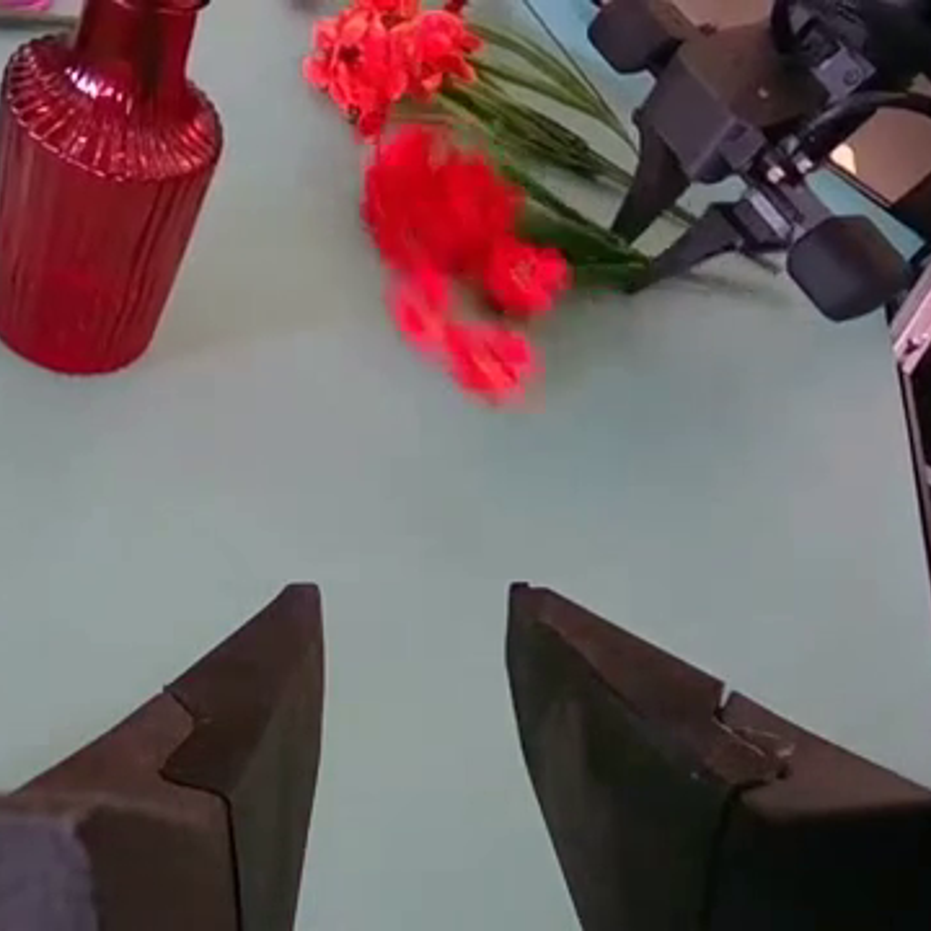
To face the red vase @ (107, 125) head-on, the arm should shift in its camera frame up.
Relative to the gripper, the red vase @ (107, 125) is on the left.
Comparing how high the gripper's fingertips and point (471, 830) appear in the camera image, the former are higher.
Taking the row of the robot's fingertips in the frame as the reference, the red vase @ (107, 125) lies above it.
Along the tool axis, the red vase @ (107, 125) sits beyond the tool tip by 133 mm.
